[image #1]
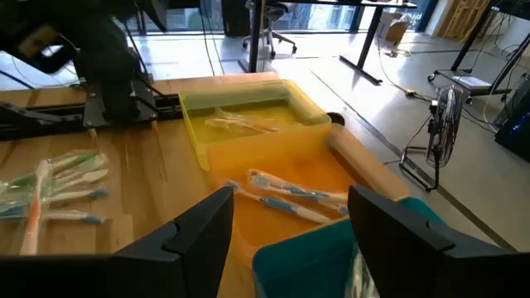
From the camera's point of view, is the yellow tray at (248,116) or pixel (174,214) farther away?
The yellow tray at (248,116)
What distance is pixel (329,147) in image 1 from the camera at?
519 millimetres
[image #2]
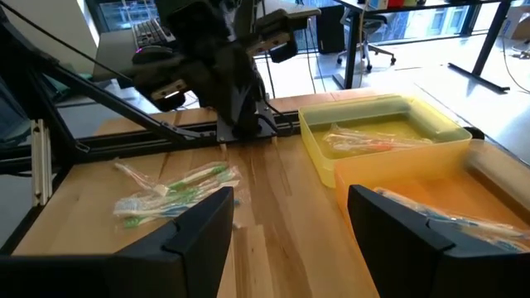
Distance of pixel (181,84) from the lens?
307 millimetres
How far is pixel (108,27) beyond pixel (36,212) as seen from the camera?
2621 millimetres
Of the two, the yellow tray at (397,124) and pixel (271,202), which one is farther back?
The yellow tray at (397,124)
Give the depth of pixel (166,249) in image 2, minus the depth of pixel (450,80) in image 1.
-3048 millimetres
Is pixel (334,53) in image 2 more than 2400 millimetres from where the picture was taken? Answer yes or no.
Yes
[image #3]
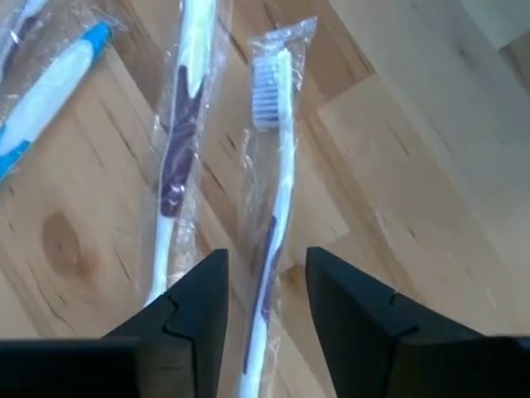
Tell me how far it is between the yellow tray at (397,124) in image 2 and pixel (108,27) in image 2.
3540 millimetres
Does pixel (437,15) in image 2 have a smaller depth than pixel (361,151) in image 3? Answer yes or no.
No
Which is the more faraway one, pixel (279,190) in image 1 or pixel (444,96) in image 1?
Pixel (444,96) in image 1
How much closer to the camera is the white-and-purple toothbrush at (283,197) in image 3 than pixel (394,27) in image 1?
3739 millimetres
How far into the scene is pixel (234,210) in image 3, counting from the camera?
145 millimetres
